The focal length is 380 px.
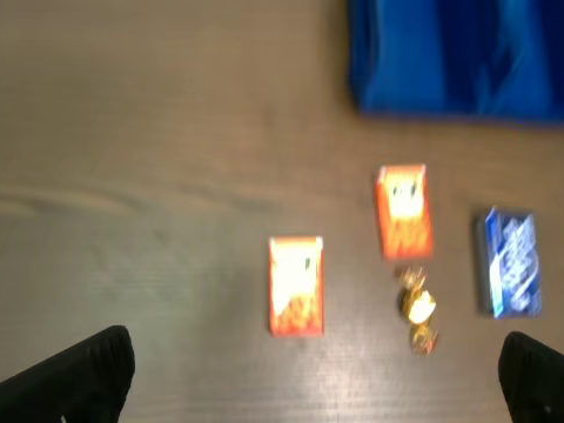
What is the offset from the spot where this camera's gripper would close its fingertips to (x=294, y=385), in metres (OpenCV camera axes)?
(0.002, 0.085, 0.167)

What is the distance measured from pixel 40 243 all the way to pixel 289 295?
174mm

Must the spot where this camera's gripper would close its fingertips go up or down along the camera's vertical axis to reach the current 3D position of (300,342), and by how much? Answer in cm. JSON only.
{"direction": "down", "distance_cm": 5.7}

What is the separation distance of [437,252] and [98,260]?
0.251 meters

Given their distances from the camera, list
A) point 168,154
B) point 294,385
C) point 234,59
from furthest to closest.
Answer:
point 234,59
point 168,154
point 294,385

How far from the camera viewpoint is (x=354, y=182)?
30.0 cm

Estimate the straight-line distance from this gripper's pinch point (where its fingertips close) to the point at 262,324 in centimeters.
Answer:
18.1

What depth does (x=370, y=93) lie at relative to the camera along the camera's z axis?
0.283 m

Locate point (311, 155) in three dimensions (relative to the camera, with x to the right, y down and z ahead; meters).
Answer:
(0.024, -0.044, 0.302)

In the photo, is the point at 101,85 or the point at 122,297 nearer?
the point at 122,297

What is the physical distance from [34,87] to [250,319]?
0.233 m

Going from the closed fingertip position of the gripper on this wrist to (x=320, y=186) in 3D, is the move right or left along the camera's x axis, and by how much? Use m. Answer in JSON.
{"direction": "right", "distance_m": 0.023}

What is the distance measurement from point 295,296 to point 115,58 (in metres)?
0.229

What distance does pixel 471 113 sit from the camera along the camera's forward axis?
0.958 ft

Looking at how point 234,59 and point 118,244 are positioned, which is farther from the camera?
point 234,59

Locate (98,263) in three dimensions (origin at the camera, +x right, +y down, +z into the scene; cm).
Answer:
(-12.6, 3.6, 27.0)

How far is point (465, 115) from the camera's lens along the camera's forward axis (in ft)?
0.968

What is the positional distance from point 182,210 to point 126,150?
61 mm

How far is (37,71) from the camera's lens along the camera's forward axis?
11.61 inches

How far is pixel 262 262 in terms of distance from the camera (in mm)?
280

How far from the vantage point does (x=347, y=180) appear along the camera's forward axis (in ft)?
0.985

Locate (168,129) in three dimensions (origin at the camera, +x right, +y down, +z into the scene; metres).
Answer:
(-0.085, -0.062, 0.295)

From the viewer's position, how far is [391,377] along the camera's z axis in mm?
270

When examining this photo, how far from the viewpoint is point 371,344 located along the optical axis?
27.5 cm

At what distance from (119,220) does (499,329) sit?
29.8 cm

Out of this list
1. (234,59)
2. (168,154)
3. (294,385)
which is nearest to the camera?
(294,385)

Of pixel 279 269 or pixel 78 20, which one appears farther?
pixel 78 20
